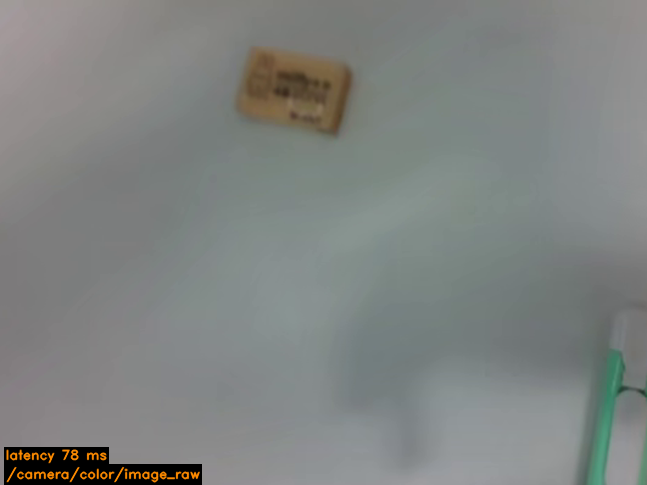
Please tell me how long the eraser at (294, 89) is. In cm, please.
about 3.5 centimeters
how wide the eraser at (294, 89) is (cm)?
about 2.3 centimeters
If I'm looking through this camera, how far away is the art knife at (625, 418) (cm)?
about 21.4 centimeters
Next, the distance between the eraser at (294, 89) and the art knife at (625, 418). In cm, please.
about 14.2 centimeters
